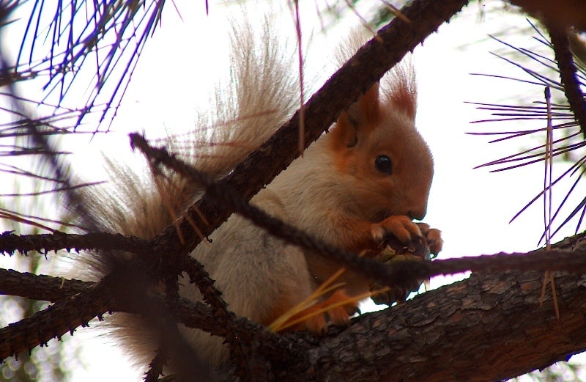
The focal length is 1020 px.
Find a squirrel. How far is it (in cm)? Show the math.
Pixel: (303, 194)
Opposite edges: (113, 317), (414, 115)
Apparent span = sqrt((414 - 113)^2 + (317 - 115)^2) = 362 px
Actual span: about 20.8 cm
Depth = focal length * actual span / apparent span = 1020 * 20.8 / 362 = 58.6 cm
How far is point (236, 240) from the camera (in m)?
0.561
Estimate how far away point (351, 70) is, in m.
0.412
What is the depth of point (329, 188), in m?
0.605
